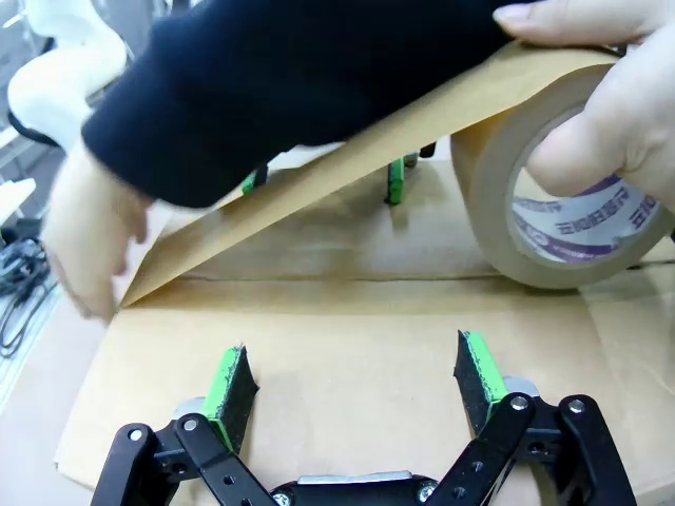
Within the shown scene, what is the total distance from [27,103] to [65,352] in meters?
0.395

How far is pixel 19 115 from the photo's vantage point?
406 millimetres

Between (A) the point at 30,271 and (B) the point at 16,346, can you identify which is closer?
(B) the point at 16,346

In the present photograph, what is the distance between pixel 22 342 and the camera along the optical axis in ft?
1.638

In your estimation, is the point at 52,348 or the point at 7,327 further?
the point at 7,327

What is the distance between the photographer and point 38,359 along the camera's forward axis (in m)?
0.302

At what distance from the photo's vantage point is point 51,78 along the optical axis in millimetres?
424

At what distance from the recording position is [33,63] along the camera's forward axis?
1.302 feet

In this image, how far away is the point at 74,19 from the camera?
0.444 meters

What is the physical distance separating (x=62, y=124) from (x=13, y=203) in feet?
1.445

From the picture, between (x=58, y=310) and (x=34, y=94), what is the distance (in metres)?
0.341

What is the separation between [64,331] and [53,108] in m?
0.366

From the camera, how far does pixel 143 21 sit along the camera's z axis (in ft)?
11.636

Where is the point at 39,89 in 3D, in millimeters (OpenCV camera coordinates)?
(-450, -260, 411)

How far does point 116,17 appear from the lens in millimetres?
3130

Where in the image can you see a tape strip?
[348,174]

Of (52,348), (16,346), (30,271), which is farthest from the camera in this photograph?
(30,271)

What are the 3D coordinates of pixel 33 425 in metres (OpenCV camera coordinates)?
(-0.276, 0.149, 0.246)
